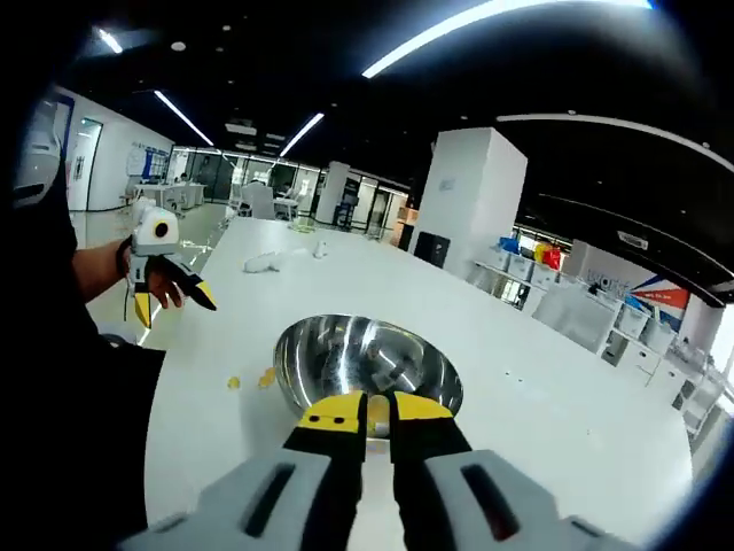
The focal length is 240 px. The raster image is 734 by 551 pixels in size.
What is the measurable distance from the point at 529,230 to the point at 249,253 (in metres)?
6.84

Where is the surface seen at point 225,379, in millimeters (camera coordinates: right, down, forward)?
(-197, 132, 244)

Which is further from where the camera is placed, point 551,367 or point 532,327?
point 532,327

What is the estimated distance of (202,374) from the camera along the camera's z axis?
0.23m

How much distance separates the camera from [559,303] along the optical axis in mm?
1062

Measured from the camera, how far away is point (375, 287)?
0.78 metres

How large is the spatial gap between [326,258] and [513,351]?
75.5cm

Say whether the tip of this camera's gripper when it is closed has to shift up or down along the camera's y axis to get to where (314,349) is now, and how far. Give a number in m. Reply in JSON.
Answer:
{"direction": "down", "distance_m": 0.032}

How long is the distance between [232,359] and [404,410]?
0.984ft

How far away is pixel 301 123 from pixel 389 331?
5.58 meters

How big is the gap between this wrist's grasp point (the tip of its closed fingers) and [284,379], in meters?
0.12

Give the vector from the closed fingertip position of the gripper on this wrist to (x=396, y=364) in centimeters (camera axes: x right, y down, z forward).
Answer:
(1.0, 5.2, 15.4)

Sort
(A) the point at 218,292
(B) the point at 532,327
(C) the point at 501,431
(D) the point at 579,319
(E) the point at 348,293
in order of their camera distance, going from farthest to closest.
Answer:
(D) the point at 579,319, (B) the point at 532,327, (E) the point at 348,293, (A) the point at 218,292, (C) the point at 501,431

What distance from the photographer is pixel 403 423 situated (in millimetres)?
77

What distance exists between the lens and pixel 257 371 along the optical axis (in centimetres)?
28.3

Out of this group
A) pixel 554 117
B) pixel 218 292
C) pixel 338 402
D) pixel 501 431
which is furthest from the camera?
pixel 554 117

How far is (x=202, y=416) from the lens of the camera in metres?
0.18

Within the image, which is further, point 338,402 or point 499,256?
point 499,256

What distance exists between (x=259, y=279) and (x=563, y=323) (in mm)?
1402

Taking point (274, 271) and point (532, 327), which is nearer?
point (274, 271)

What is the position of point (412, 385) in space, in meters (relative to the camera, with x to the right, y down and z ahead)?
(0.037, 0.123, 0.252)

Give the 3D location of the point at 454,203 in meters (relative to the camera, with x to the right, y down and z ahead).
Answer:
(1.008, -0.970, 3.021)

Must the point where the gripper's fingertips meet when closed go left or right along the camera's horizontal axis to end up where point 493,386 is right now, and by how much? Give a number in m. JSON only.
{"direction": "right", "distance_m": 0.203}

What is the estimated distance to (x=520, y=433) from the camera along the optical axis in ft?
0.87

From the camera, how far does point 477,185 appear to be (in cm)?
271.7

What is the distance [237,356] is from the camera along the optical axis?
0.968 feet

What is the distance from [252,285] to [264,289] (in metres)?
0.04
